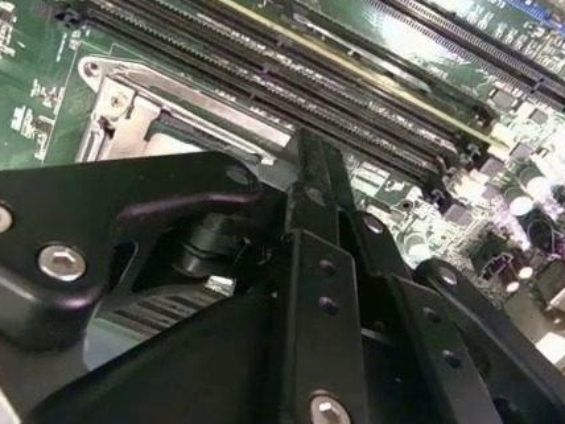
Point (499, 189) is at a depth of 20.1 cm.
Point (180, 95) is at a depth of 18.2 cm.
Point (71, 325) is at a depth of 6.8 cm.
Point (547, 123) is at a depth of 18.5 cm.
Point (308, 375) is at a depth of 6.8 cm.
Point (265, 91) is at a depth of 18.0 cm.
The photo places point (32, 19) at a depth of 17.2 cm.
Taking depth into account, point (71, 325) and point (180, 95) are 12.7 cm apart.
